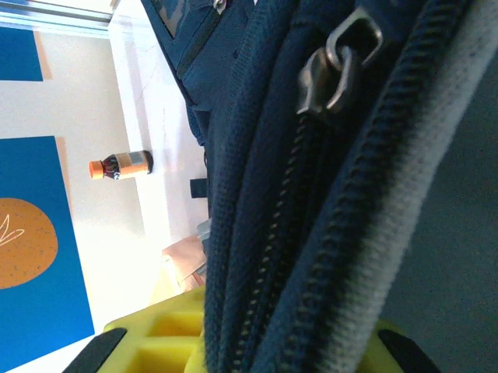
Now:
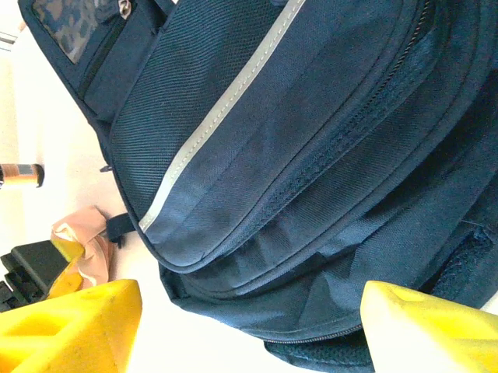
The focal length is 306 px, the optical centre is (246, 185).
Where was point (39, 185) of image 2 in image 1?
[149, 171]
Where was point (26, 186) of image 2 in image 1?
[138, 174]
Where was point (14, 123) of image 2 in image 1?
[119, 106]
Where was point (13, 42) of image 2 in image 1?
[109, 20]
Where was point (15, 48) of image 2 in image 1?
[111, 28]
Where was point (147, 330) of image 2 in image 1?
hidden
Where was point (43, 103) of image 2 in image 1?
[144, 87]
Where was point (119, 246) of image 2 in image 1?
hidden
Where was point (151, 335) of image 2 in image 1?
hidden
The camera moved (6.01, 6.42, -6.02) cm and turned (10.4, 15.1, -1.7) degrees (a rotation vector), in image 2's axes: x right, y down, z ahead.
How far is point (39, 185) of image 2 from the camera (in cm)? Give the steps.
Same point in image 1: (149, 171)
Lens distortion: small
Without the rotation = (149, 171) rotated by (-10.4, -15.1, 1.7) degrees = (48, 224)
Parallax in y = 224 - 185 = 39 px
Pixels from centre = 224 - 185 = 39 px
Depth = (focal length * move down - pixels from centre * move ahead) / parallax = (306 * 6.42 - 39 * (-6.02)) / 39 = (1964.52 - (-234.78)) / 39 = 2199.3 / 39 = 56.4 cm
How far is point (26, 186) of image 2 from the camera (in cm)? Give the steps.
Same point in image 1: (138, 174)
Lens distortion: small
Without the rotation = (138, 174) rotated by (-10.4, -15.1, 1.7) degrees = (33, 228)
Parallax in y = 228 - 186 = 42 px
Pixels from centre = 228 - 185 = 43 px
Depth = (focal length * move down - pixels from centre * move ahead) / parallax = (306 * 6.42 - 43 * (-6.02)) / 42 = (1964.52 - (-258.86)) / 42 = 2223.38 / 42 = 52.9 cm
